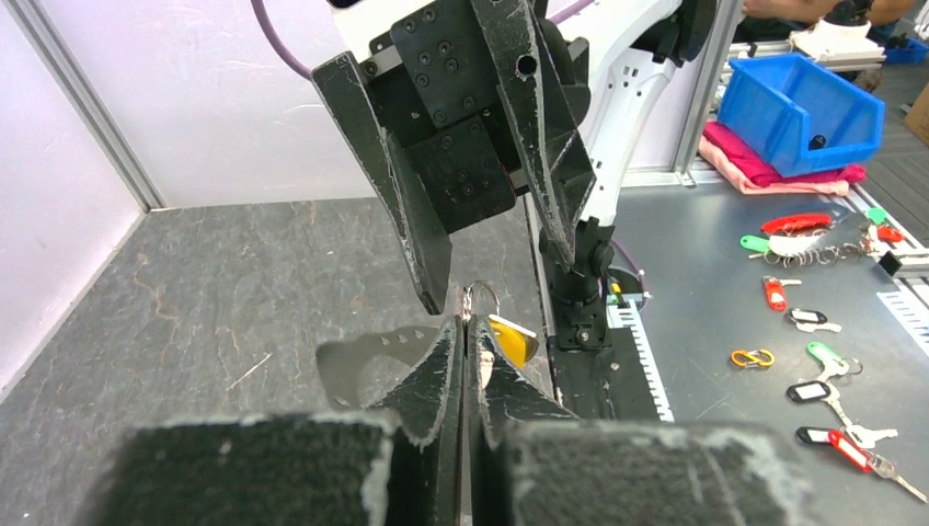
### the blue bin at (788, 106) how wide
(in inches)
It's about 10.2 inches across.

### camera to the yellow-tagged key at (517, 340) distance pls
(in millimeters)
162 millimeters or so.

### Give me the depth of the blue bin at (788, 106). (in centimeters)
Somewhere near 75.8 centimeters.

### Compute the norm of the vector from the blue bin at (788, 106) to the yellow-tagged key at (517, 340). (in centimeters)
~82.4 centimeters

